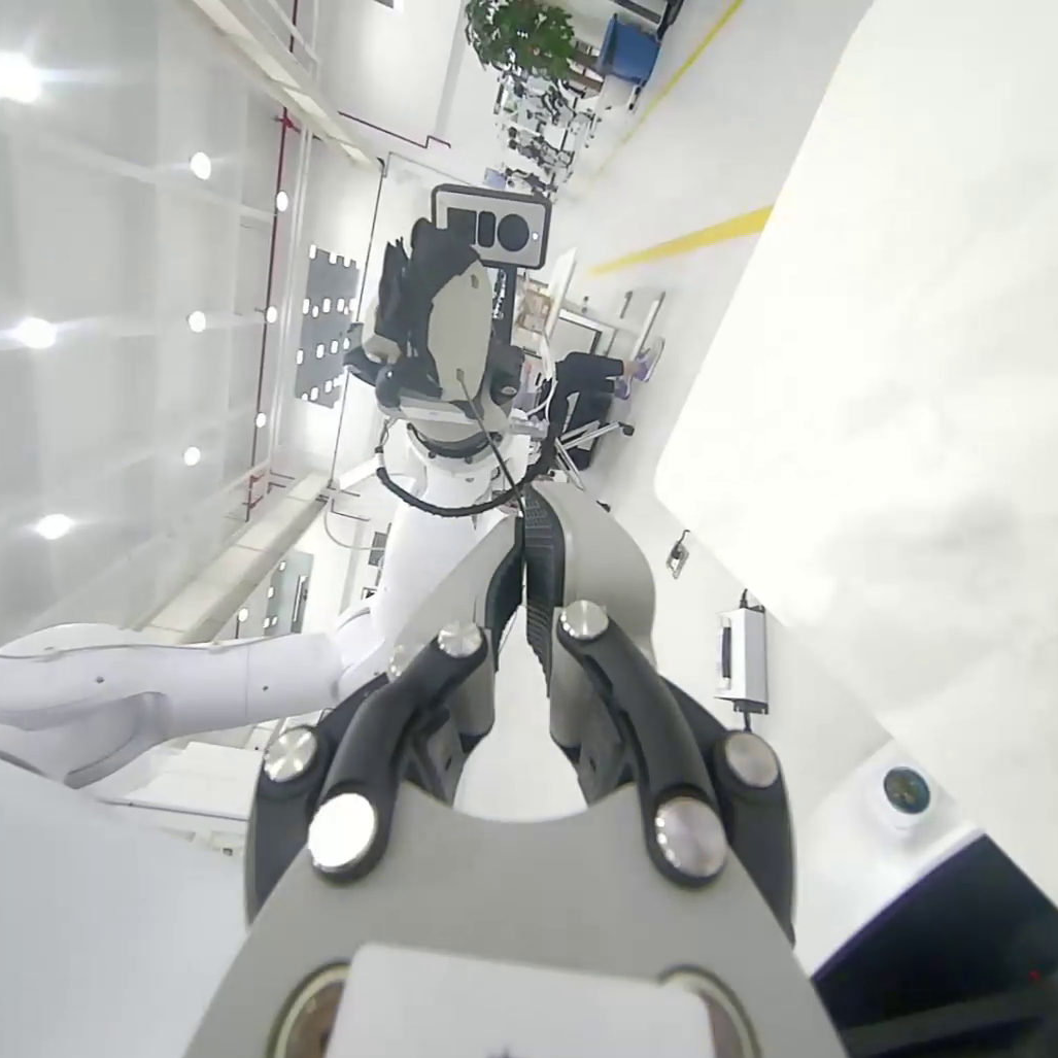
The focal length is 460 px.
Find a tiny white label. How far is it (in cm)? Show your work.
Location: (417, 1018)
Edge pixels: (338, 1016), (707, 1016)
Size in pixels = 707 - 338 = 369 px
Real size ≈ 3.7 cm
Distance = focal length * real size / size in pixels = 460 * 3.7 / 369 = 4.6 cm
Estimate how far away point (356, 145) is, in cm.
691.3
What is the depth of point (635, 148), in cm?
416.5
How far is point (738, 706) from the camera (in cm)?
124.6
